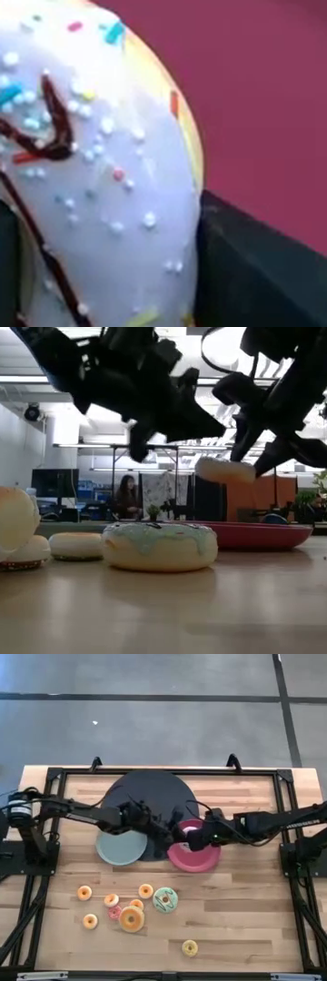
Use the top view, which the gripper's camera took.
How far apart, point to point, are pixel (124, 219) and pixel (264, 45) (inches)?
~4.7 inches
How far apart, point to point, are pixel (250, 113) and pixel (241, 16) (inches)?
~1.2 inches
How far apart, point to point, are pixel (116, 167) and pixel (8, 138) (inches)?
~0.6 inches
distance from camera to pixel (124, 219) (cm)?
~8.6 centimetres
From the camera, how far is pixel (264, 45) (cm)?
~19.3 centimetres
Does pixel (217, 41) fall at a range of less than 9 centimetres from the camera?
no
